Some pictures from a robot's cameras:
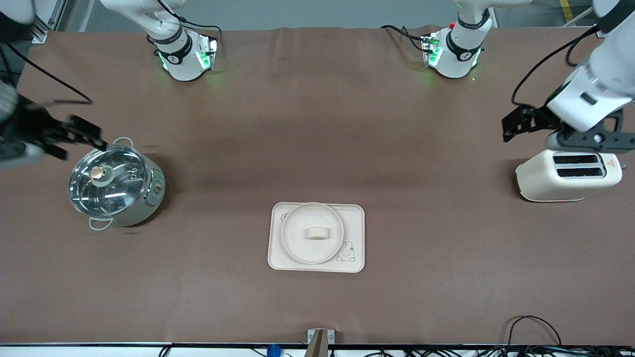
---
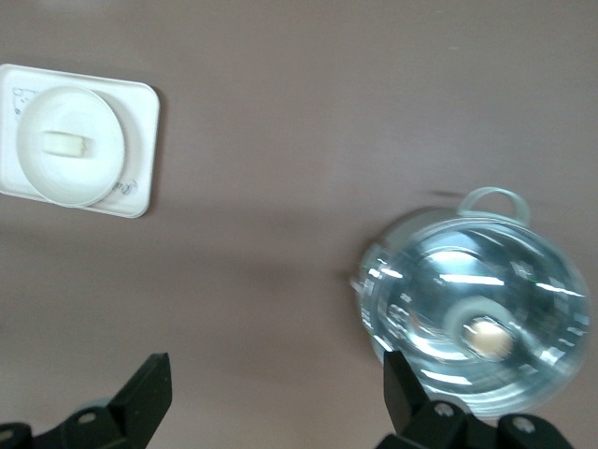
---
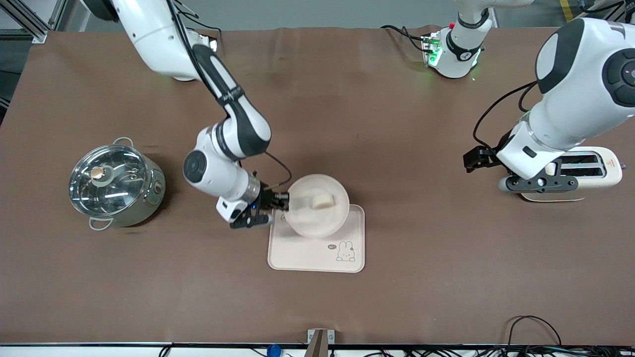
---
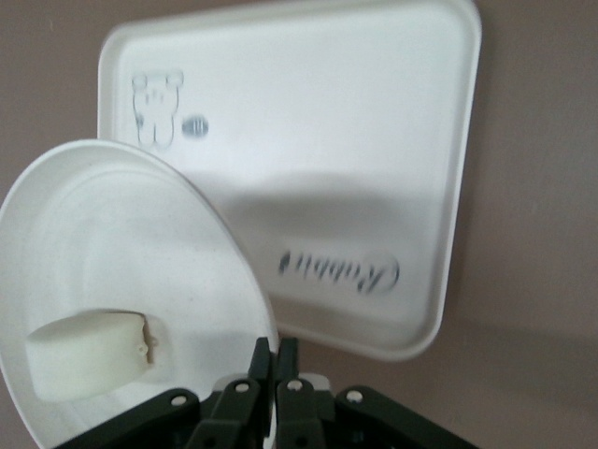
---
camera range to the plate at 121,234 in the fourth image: 19.8 cm
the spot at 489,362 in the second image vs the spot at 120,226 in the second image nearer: the spot at 489,362 in the second image
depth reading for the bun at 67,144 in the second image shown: 60.6 cm
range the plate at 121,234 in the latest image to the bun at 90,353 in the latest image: 6.3 cm
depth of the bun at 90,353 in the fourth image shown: 18.4 cm
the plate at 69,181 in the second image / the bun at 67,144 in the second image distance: 6.3 cm
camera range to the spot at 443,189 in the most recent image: 20.7 cm
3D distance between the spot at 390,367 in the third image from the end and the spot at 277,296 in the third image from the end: 46.5 cm
